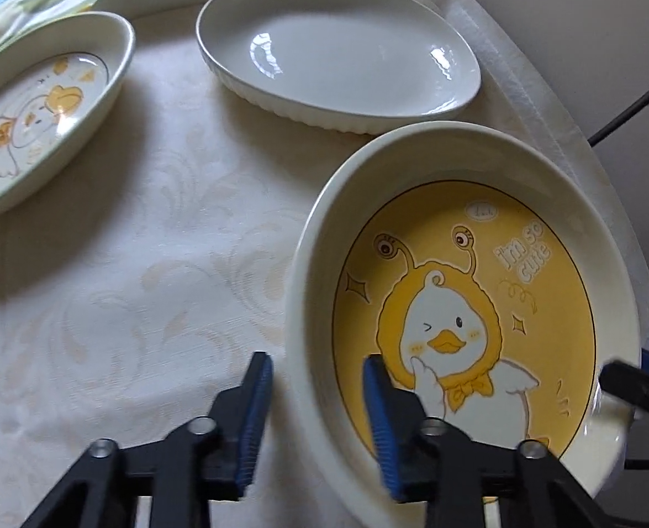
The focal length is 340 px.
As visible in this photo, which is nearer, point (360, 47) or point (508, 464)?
point (508, 464)

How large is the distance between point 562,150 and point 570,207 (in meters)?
0.04

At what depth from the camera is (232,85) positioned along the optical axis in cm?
14.3

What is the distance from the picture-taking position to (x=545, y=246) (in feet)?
0.52

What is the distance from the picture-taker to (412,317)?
134 mm

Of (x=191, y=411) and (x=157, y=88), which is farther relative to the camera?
(x=157, y=88)

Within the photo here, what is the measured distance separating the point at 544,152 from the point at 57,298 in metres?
0.27

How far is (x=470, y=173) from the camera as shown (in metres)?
0.16

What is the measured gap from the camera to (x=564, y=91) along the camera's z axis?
522 mm

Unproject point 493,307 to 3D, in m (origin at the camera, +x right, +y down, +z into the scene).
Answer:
(0.078, 0.019, 0.142)

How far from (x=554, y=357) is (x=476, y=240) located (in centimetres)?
7.3

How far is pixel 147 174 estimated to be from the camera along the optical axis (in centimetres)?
14.0

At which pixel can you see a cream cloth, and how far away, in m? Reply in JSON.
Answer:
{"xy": [96, 298], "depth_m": 0.116}

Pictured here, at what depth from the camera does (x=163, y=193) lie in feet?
0.45

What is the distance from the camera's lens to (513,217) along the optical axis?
0.16 m

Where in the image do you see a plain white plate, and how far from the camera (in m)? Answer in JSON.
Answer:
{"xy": [340, 60], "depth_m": 0.191}

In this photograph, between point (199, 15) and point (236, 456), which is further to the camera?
point (199, 15)

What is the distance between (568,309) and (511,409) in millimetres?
67

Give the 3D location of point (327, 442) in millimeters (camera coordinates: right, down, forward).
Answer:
(1, 51, 88)

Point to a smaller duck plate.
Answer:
[25,115]
